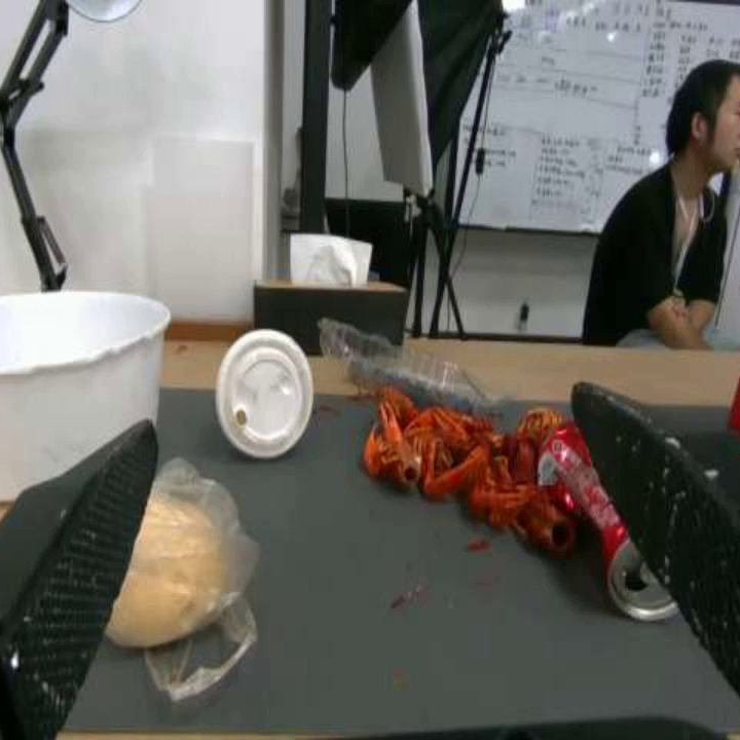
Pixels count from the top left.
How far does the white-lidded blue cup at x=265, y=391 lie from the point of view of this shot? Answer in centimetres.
45.4 centimeters
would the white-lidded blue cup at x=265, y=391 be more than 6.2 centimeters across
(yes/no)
yes
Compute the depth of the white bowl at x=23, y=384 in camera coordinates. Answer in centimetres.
35.6 centimeters
